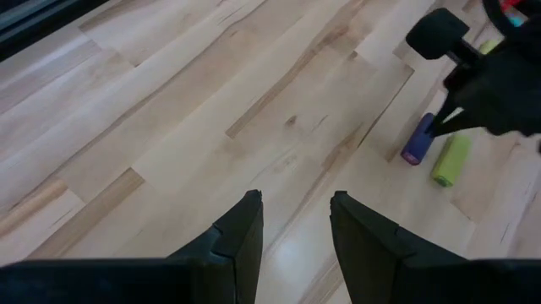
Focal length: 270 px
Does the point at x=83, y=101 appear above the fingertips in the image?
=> yes
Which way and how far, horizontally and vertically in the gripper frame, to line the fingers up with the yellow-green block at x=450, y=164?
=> 21.3 centimetres to the right and 7.3 centimetres down
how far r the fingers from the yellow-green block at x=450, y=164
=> 31.7 centimetres
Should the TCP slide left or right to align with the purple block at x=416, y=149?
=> right
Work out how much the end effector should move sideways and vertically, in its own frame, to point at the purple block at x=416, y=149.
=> 16.9 centimetres to the right and 5.4 centimetres down
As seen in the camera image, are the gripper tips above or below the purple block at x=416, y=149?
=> below
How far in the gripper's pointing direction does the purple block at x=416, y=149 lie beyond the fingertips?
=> 22.7 centimetres
